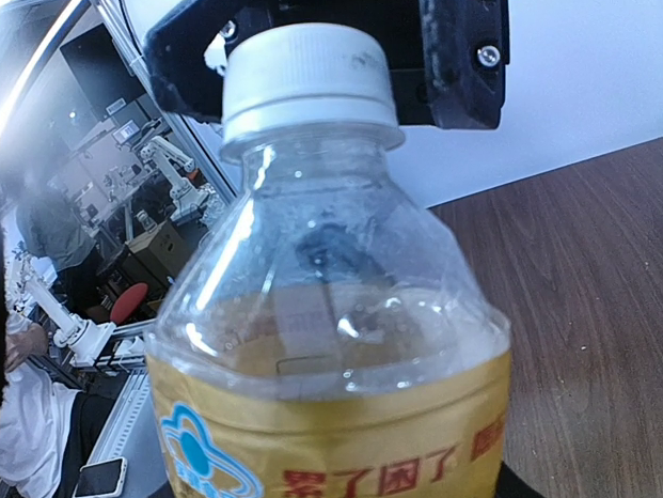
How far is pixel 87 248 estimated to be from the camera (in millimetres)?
2451

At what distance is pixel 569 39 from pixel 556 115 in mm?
148

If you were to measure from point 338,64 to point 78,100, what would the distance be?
4.41 m

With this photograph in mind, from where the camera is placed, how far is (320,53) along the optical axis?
63 mm

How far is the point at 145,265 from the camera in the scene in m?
2.59

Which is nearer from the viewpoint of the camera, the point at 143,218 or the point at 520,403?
the point at 520,403

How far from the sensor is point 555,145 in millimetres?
582

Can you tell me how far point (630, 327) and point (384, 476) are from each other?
0.42 meters

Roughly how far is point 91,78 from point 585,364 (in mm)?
1033

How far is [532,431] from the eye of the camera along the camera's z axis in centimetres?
29.0

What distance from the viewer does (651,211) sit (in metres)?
0.38

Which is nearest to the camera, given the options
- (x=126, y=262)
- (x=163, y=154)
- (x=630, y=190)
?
(x=630, y=190)

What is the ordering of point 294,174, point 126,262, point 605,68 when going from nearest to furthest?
point 294,174 < point 605,68 < point 126,262

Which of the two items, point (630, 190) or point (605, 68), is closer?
point (630, 190)

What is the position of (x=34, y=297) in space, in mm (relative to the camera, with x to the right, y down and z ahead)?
(-826, 136, 768)

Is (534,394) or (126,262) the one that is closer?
(534,394)

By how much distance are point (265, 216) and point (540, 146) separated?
27.31 inches

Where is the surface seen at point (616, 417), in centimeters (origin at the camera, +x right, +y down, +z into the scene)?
(27.3, 16.3, 24.7)

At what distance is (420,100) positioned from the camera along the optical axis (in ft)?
0.37

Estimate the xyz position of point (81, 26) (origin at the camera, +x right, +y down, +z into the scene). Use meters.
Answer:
(-2.513, -2.217, 2.545)

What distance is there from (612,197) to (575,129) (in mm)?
183

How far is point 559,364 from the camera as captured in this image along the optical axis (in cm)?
32.4

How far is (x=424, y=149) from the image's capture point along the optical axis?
2.117 ft
